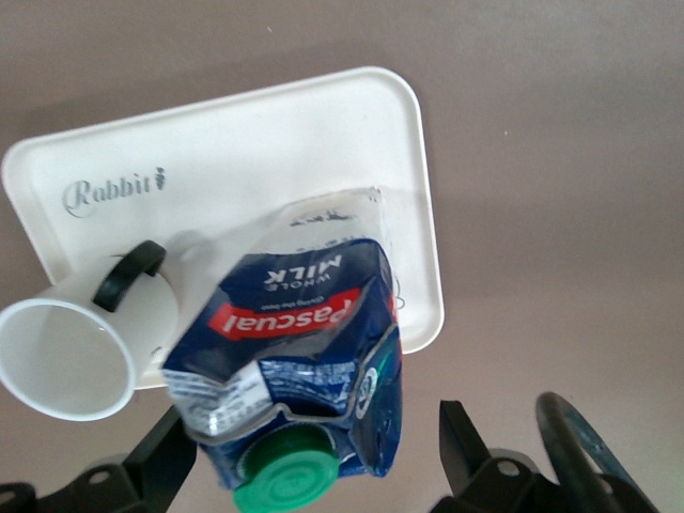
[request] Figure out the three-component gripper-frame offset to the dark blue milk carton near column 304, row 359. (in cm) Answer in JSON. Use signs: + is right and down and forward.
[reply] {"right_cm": 0.0, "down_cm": -3.9, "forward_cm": -5.0}
